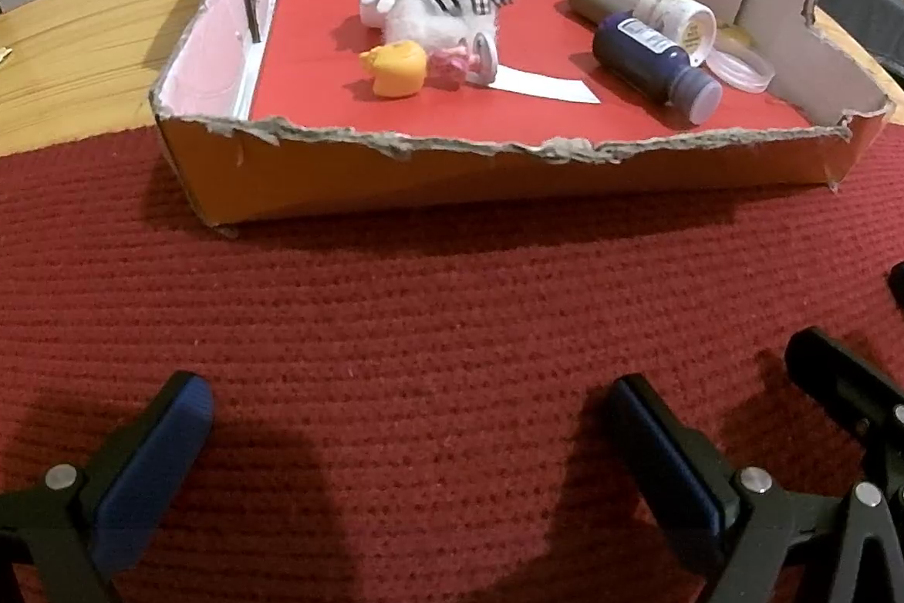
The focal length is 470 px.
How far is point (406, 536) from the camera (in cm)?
9.0
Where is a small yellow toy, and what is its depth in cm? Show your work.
Pixel: (396, 68)
Opposite edges: (371, 77), (427, 62)
Span in the image = sqrt((427 - 371)^2 + (77 - 62)^2) = 58 px
Physical span ≈ 2.0 cm
Depth = focal length * physical span / span in the image = 470 * 2.0 / 58 = 16.2 cm
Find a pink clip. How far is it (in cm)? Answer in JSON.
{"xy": [450, 66], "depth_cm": 16.3}
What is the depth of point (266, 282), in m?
0.13
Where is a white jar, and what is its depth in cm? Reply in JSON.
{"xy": [678, 13], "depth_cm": 17.0}
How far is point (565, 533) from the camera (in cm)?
8.9
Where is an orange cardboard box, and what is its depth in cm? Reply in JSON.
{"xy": [485, 171], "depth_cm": 10.8}
